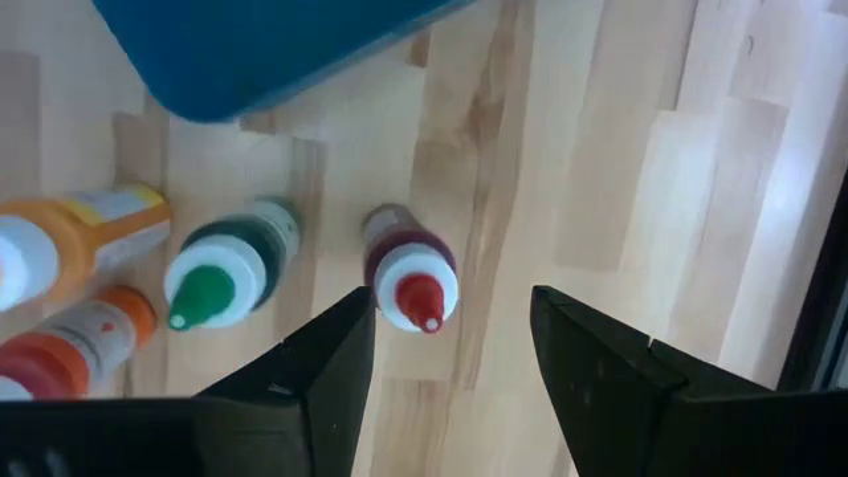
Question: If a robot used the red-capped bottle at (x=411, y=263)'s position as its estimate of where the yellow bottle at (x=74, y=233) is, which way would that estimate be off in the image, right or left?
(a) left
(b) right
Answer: b

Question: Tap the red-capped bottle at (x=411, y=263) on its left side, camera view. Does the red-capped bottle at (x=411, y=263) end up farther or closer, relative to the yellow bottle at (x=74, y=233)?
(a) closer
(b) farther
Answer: b

